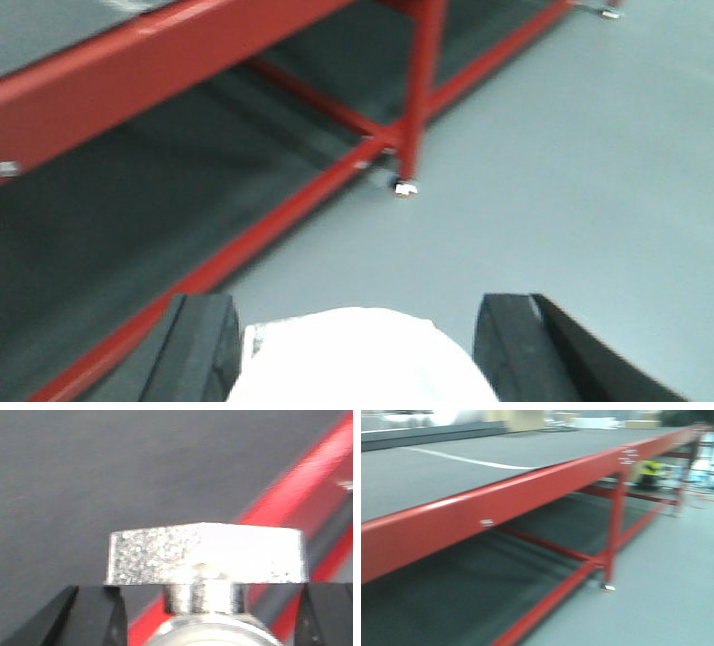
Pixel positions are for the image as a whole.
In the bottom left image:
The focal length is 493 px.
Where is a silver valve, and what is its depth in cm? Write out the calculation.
Pixel: (206, 556)
Edge pixels: (106, 570), (304, 567)
Size in pixels = sqrt((304 - 106)^2 + (570 - 567)^2) = 198 px
Physical size: about 4.6 cm
Depth = focal length * physical size / size in pixels = 493 * 4.6 / 198 = 11.5 cm
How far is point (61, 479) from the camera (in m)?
0.505
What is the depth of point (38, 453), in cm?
54.1
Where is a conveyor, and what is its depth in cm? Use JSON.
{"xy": [45, 417], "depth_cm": 59.6}
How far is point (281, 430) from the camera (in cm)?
54.6
